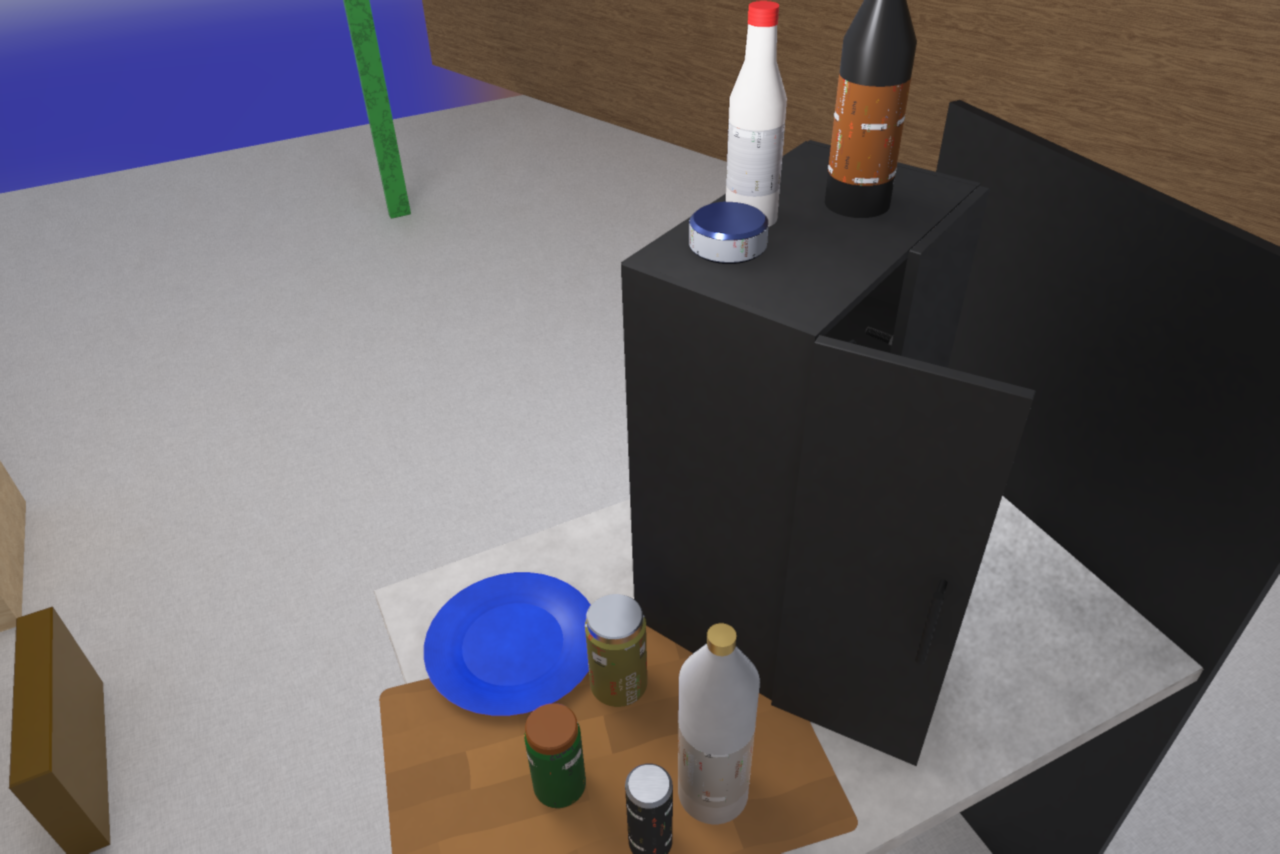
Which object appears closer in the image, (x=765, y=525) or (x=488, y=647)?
(x=765, y=525)

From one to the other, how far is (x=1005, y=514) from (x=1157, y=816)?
96.4 cm

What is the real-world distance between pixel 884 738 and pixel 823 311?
0.586 metres

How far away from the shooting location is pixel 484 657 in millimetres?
1310

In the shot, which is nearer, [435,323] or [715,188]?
[435,323]

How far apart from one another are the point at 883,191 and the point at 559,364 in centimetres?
232.0

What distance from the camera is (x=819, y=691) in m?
1.173

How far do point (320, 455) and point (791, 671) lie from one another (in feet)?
7.046

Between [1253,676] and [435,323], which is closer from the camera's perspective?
[1253,676]

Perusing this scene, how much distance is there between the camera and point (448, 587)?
141.8 cm

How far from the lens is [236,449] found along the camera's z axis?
2.965 meters

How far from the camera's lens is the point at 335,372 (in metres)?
3.282

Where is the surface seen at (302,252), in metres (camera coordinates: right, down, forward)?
(-1.461, -0.755, 3.974)

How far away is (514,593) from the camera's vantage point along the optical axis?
54.88 inches

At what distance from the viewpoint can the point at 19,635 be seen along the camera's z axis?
2026mm

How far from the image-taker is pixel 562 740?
3.476 ft

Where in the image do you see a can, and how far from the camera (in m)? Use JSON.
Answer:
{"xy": [728, 232], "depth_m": 0.962}

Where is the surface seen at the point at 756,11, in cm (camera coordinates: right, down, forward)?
(11.5, -41.1, 90.9)

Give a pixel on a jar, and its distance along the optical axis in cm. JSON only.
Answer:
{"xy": [555, 755], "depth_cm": 106.3}
